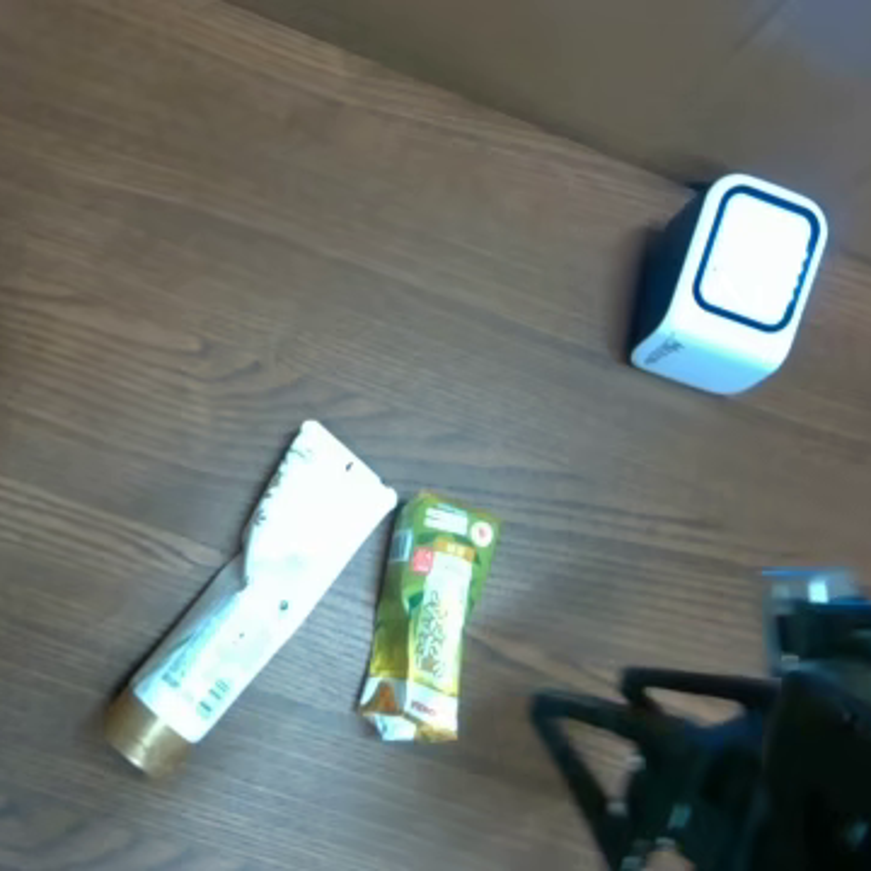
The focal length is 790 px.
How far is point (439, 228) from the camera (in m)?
0.553
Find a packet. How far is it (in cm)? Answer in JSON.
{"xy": [446, 533], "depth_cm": 45.5}
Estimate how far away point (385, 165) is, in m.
0.558
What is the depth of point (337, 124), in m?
0.558
